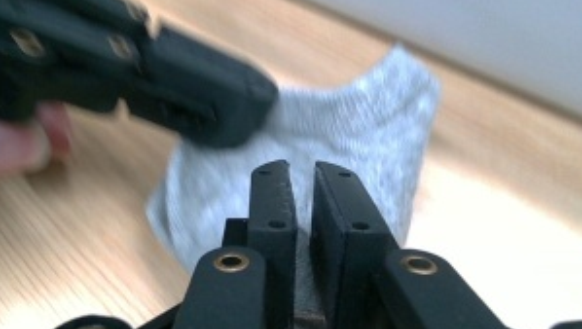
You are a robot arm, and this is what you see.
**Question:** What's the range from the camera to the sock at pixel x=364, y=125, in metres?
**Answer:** 0.107 m

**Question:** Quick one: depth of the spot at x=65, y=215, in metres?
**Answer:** 0.141 m

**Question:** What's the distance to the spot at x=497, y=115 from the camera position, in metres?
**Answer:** 0.165 m

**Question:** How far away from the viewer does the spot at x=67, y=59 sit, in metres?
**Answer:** 0.103 m

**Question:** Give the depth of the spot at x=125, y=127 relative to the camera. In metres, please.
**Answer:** 0.165 m

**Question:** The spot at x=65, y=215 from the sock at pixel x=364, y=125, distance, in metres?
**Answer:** 0.106 m

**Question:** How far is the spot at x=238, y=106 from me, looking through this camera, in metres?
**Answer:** 0.108 m

